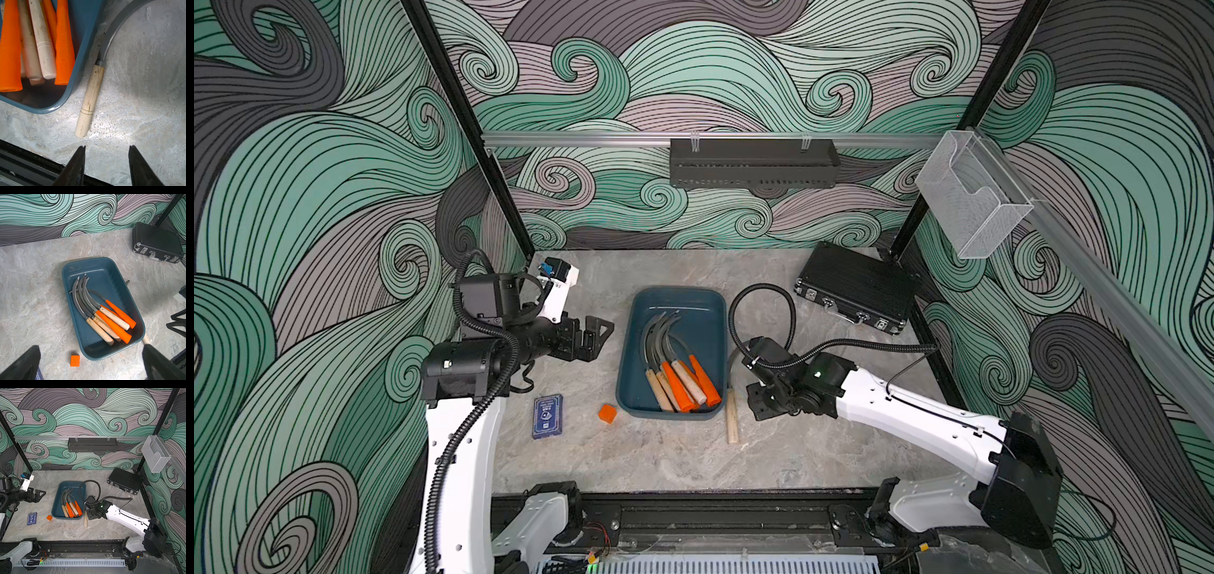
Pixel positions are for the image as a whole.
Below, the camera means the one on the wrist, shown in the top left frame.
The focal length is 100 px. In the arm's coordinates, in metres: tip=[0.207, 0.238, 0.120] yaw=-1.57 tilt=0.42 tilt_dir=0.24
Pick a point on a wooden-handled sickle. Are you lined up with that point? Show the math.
Wooden-handled sickle: at (90, 98)
Where the gripper would land: (111, 116)
Error right in the image ≈ -0.037 m
Error up in the image ≈ 0.034 m
Image right, in the arm's axes = (cos(yaw), sin(yaw)) = (cos(-1.57), sin(-1.57)) = (0.001, -1.000)
Image up, in the arm's axes = (-sin(yaw), cos(yaw)) = (1.000, 0.001)
Move = error right · image right + error up · image up = -0.037 · (0.001, -1.000) + 0.034 · (1.000, 0.001) = (0.034, 0.037) m
New position = tip + move = (0.207, 0.238) + (0.034, 0.037) = (0.241, 0.275) m
Length of the move = √(0.034² + 0.037²) = 0.050 m
Lined up (within 0.02 m)? 0.050 ≥ 0.02, so no
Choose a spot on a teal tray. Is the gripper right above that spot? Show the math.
Teal tray: at (82, 48)
Where the gripper would land: (111, 116)
Error right in the image ≈ -0.034 m
Error up in the image ≈ 0.099 m
Image right, in the arm's axes = (cos(yaw), sin(yaw)) = (cos(-1.57), sin(-1.57)) = (0.001, -1.000)
Image up, in the arm's axes = (-sin(yaw), cos(yaw)) = (1.000, 0.001)
Move = error right · image right + error up · image up = -0.034 · (0.001, -1.000) + 0.099 · (1.000, 0.001) = (0.099, 0.034) m
New position = tip + move = (0.207, 0.238) + (0.099, 0.034) = (0.306, 0.272) m
Length of the move = √(0.099² + 0.034²) = 0.105 m
Lined up (within 0.02 m)? 0.105 ≥ 0.02, so no
